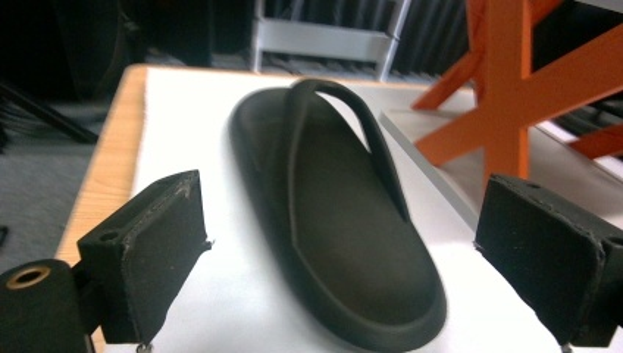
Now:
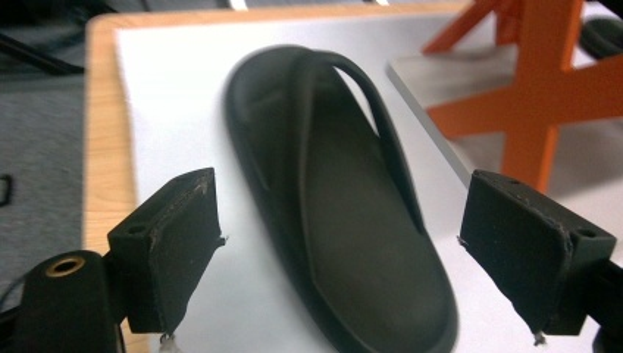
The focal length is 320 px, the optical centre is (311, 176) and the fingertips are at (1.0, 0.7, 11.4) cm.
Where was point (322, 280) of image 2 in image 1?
[308, 254]
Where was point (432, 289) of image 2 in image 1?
[417, 267]
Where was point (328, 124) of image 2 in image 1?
[322, 140]
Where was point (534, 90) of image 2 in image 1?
[503, 101]
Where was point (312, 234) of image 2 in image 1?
[299, 216]
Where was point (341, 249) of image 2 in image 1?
[326, 229]
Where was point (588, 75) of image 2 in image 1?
[544, 76]
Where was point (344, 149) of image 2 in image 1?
[336, 157]
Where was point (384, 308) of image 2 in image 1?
[366, 279]
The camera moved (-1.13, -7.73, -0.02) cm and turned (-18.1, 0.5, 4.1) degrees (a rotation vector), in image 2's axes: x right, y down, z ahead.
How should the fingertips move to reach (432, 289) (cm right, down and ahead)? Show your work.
Same point in image 1: (417, 267)
Lens distortion: small
Corrected for the turn = (417, 267) rotated by (18.1, -0.5, -4.1) degrees = (413, 156)
Disparity in y = 156 - 289 = -133 px
Pixels from centre = 156 - 176 = -20 px
Depth = (focal length × move down - pixels from centre × move ahead) / disparity = (320 × (-7.73) - (-20) × (-0.02)) / (-133) = (-2473.6 - 0.4) / (-133) = -2474 / (-133) = 18.6 cm
Right of the camera = (x - centre x) × depth / focal length = (432 - 311) × 18.6 / 320 = 7.0 cm
Down from the camera = (y - centre y) × depth / focal length = (289 - 176) × 18.6 / 320 = 6.6 cm
From the fingertips = (right, down, depth) - fingertips = (7.0, 6.6, 18.6) - (1.0, 0.7, 11.4) = (6.0, 5.9, 7.2) cm
Between the fingers? no
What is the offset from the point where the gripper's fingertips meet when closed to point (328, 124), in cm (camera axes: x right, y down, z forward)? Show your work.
Same point in image 1: (322, 140)
Lens distortion: small
Corrected for the turn = (322, 140) rotated by (18.1, -0.5, -4.1) degrees = (313, 29)
Disparity in y = 29 - 124 = -95 px
Pixels from centre = 29 - 176 = -147 px
Depth = (focal length × move down - pixels from centre × move ahead) / disparity = (320 × (-7.73) - (-147) × (-0.02)) / (-95) = (-2473.6 - 2.94) / (-95) = -2476.54 / (-95) = 26.1 cm
Right of the camera = (x - centre x) × depth / focal length = (328 - 311) × 26.1 / 320 = 1.4 cm
Down from the camera = (y - centre y) × depth / focal length = (124 - 176) × 26.1 / 320 = -4.2 cm
From the fingertips = (right, down, depth) - fingertips = (1.4, -4.2, 26.1) - (1.0, 0.7, 11.4) = (0.4, -4.9, 14.7) cm
Between the fingers? no
